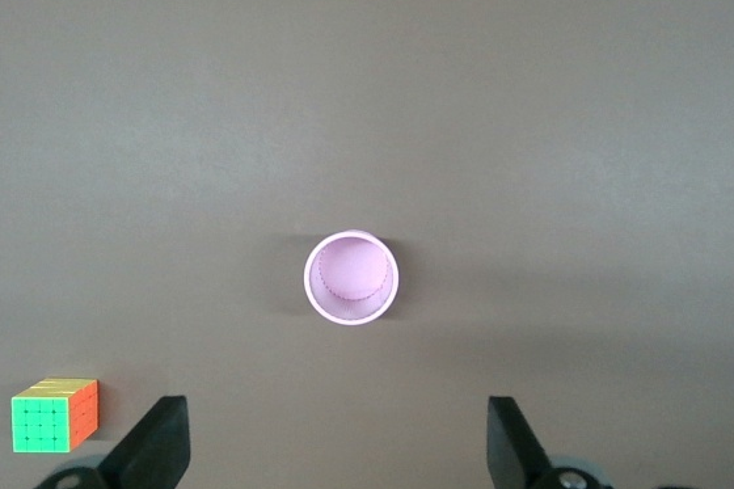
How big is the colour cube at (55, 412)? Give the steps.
Real span ≈ 8.1 cm
Edge pixels: (55, 378), (55, 451)
Apparent span = 451 - 378 = 73 px
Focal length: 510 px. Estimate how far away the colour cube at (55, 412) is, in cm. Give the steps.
Distance = focal length * real span / apparent span = 510 * 8.1 / 73 = 56.6 cm
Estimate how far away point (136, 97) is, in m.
0.56
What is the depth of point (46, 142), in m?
0.57
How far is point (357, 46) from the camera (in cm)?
56.5
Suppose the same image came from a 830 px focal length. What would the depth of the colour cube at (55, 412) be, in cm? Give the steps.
Distance = focal length * real span / apparent span = 830 * 8.1 / 73 = 92.1 cm
